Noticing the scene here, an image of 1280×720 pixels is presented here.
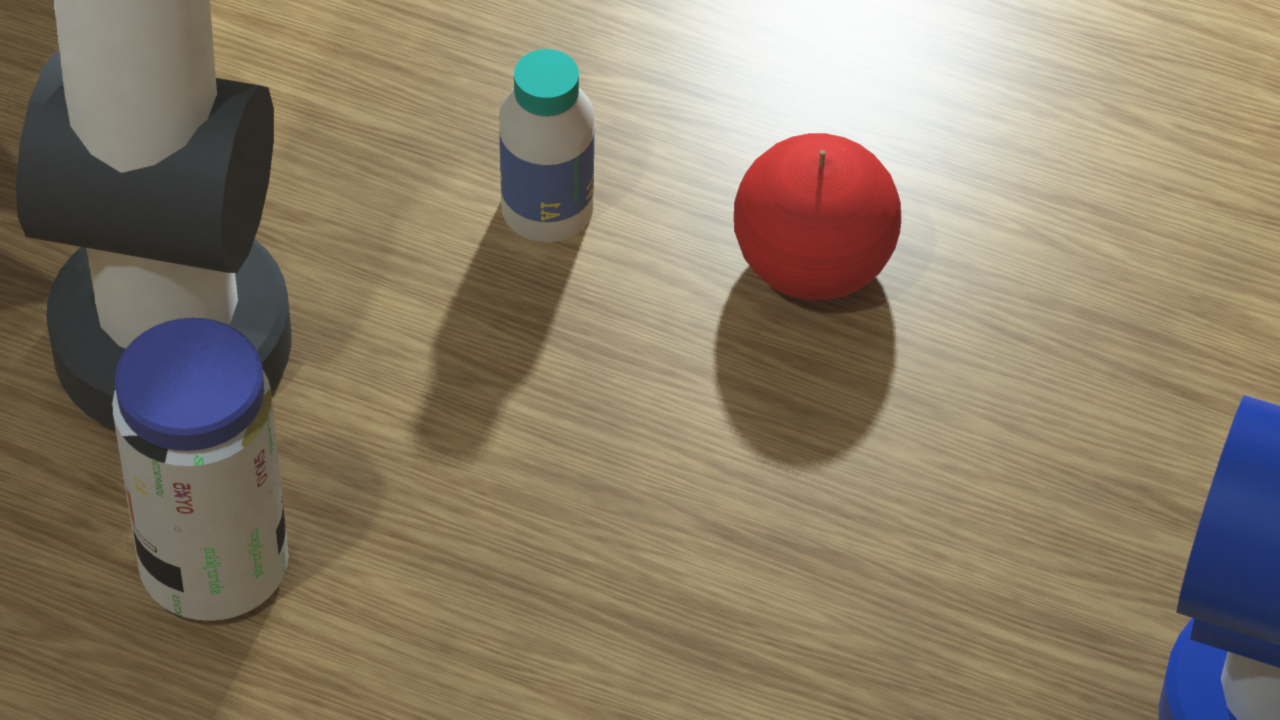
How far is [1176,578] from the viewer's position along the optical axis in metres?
1.681

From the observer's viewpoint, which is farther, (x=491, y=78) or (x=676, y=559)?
(x=491, y=78)

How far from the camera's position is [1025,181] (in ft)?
5.971

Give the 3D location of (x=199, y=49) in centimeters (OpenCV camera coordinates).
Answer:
(-18.5, -13.0, 157.3)

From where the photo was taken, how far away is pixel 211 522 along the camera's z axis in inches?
62.73

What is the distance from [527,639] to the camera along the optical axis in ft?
5.434

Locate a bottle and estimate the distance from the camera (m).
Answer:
(546,149), 1.739 m

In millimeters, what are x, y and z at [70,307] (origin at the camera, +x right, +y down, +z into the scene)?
(-261, -24, 1720)

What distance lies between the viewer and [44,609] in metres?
1.662

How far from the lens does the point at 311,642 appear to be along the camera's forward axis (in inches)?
65.10

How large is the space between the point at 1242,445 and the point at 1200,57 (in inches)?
22.11

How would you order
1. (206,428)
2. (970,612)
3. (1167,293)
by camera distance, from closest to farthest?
(206,428) → (970,612) → (1167,293)

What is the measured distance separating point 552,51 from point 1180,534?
14.31 inches

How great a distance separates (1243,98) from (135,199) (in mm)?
575

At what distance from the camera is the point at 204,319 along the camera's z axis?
158.1 cm

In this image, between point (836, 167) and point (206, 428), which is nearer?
point (206, 428)

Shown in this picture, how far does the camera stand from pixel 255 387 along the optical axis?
61.42 inches

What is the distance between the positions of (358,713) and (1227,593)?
445 millimetres
